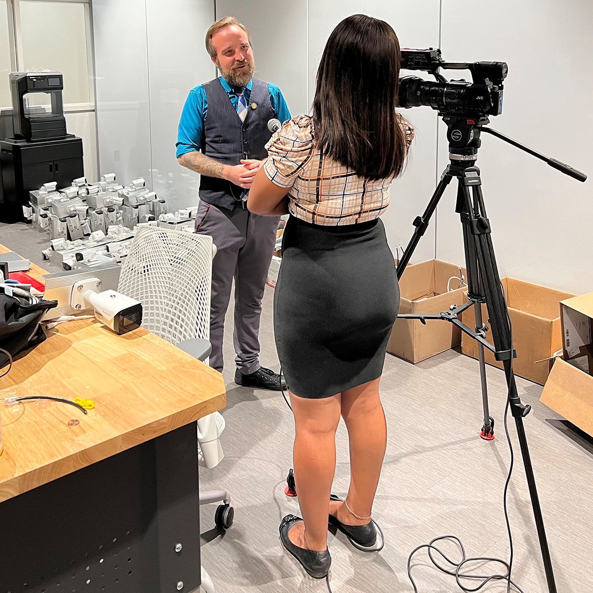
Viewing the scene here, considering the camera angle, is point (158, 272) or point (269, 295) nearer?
point (158, 272)

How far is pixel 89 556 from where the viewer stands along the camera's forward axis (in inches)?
53.3

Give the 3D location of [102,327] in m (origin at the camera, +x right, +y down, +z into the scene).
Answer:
(-0.49, 0.08, 1.72)

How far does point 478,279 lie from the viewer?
2197 mm

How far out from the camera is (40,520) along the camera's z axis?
49.6 inches

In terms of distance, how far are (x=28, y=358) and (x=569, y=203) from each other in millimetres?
2462

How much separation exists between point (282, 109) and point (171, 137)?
2.61 m

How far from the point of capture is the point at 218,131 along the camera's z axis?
2.63 meters

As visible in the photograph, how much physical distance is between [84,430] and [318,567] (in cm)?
95

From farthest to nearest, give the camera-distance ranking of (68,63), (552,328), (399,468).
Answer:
(68,63), (552,328), (399,468)

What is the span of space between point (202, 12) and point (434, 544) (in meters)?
4.21

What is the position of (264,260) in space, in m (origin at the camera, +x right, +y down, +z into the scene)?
(-0.13, -0.15, 2.84)

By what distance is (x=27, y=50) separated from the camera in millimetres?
4770

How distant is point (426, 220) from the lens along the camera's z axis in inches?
90.3

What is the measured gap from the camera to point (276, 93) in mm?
2770

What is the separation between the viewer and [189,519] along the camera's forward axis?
1.49 m

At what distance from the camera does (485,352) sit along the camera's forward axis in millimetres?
3281

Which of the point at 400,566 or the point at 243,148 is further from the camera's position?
the point at 243,148

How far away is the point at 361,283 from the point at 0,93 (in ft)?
13.5

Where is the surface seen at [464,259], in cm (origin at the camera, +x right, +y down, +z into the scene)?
(90, -20, 367)

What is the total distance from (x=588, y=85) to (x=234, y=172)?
1596 millimetres

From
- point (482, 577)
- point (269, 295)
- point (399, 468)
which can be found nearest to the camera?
point (482, 577)
